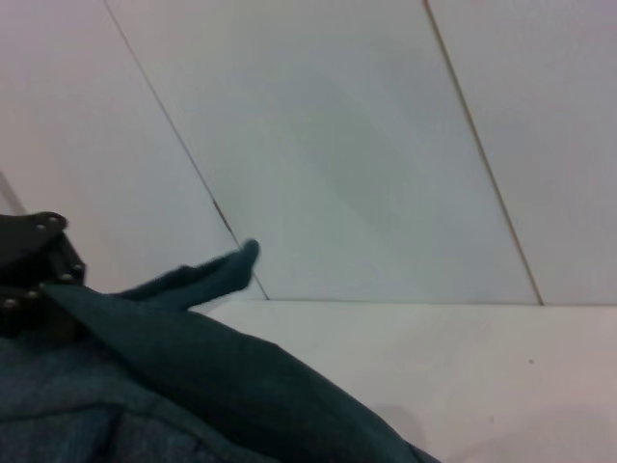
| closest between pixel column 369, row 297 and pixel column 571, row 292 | pixel column 571, row 292 |
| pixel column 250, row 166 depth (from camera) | 61.8 centimeters |
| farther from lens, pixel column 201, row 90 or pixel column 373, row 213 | pixel column 201, row 90 |
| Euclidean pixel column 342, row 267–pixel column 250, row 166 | 14.5 centimeters |
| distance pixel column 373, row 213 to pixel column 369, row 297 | 10.9 centimeters |
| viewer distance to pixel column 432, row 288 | 52.9 centimeters |
